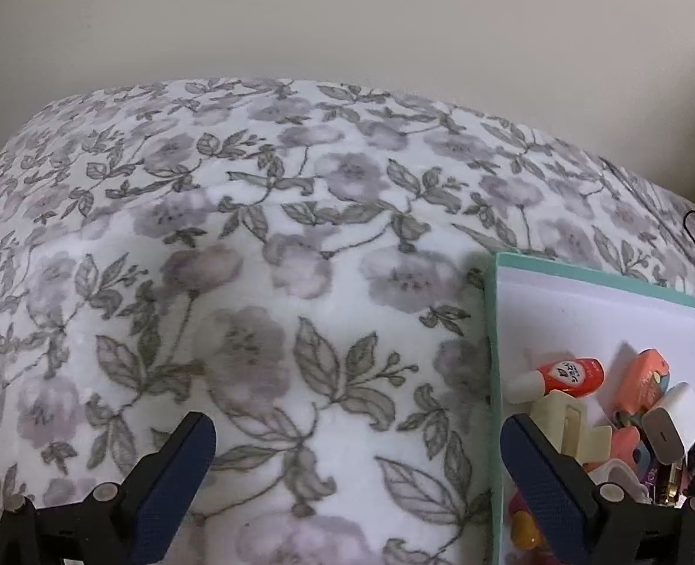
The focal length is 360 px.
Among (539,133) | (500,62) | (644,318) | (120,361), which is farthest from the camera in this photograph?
(539,133)

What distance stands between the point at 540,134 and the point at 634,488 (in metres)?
0.42

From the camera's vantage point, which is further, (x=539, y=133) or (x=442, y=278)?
(x=539, y=133)

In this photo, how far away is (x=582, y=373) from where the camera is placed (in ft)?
0.63

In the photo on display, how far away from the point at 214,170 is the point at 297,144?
0.09 m

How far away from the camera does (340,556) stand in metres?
0.15

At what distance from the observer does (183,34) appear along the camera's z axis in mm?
418

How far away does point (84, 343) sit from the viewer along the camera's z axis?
0.708ft

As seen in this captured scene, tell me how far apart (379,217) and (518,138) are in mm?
247

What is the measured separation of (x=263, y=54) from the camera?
0.43m

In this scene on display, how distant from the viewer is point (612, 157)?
0.41 meters

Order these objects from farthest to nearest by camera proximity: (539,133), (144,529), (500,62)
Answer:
1. (539,133)
2. (500,62)
3. (144,529)

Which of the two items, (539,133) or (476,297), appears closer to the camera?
(476,297)

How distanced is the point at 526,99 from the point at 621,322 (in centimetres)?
31.7

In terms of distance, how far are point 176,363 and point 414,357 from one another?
15.4cm

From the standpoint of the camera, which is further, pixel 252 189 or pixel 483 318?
pixel 252 189

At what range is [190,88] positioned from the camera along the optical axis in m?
0.45

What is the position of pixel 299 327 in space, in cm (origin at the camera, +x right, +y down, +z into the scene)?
(-3.1, 2.9, 23.1)

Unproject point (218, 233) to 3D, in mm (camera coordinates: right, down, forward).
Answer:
(-103, -41, 276)

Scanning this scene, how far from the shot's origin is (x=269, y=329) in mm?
230

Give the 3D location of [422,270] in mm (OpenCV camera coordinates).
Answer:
(55, -9, 261)

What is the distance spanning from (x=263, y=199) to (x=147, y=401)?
0.18 meters

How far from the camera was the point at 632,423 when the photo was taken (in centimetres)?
17.4
